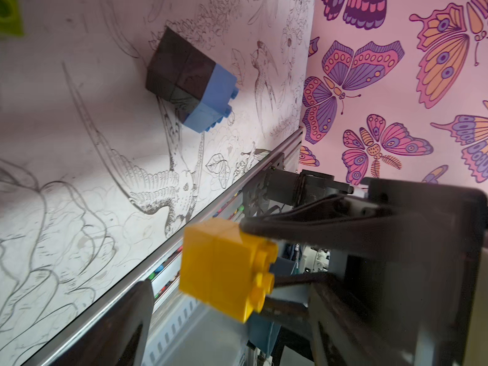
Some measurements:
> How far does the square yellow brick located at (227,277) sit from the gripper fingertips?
0.8 centimeters
